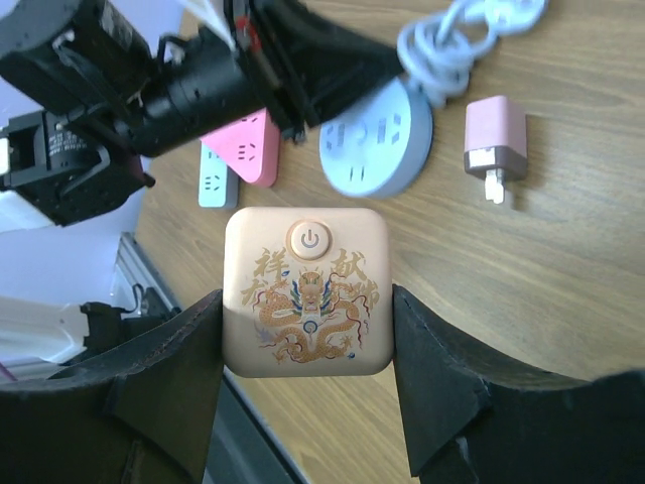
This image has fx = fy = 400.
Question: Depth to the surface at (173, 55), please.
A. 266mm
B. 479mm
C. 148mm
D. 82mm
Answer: A.

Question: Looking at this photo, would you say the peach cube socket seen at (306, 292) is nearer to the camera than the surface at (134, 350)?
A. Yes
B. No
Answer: B.

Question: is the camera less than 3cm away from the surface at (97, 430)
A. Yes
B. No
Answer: B.

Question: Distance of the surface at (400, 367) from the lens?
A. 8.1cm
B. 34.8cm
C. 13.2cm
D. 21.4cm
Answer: C.

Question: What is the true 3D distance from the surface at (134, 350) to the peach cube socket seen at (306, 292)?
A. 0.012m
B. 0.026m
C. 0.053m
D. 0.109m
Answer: C.

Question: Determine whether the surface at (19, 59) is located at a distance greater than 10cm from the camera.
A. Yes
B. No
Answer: A.

